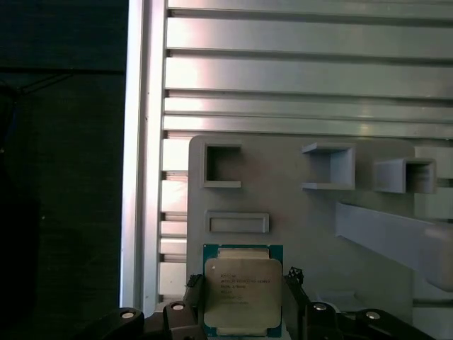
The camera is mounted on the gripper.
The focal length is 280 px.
Side to side, the width of the grey holder block at 409,173 is about 2.8 centimetres.
The distance between the lens and the grey holder block at 409,173 is 24.9 centimetres.
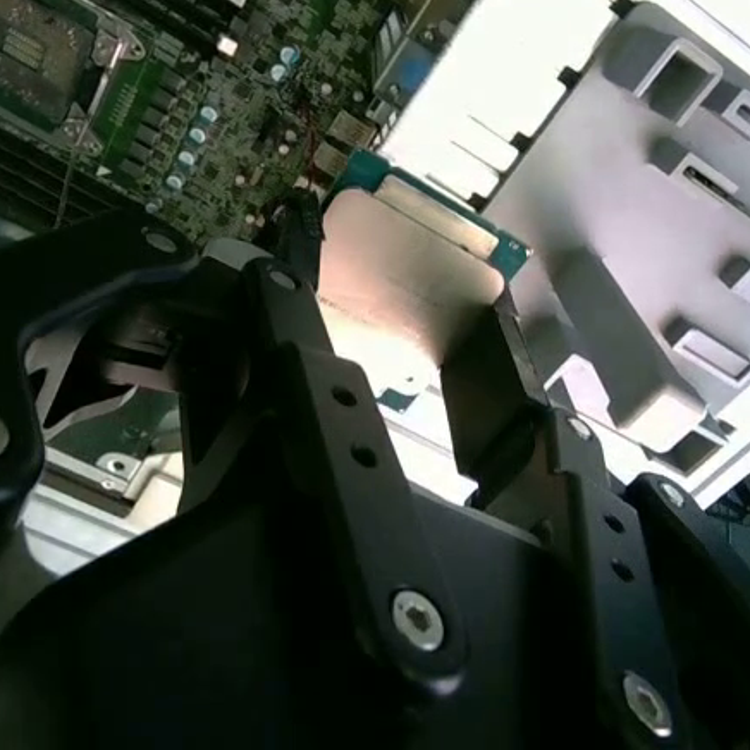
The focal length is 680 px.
The distance between the lens and the grey holder block at 663,69 is 32.7 centimetres.
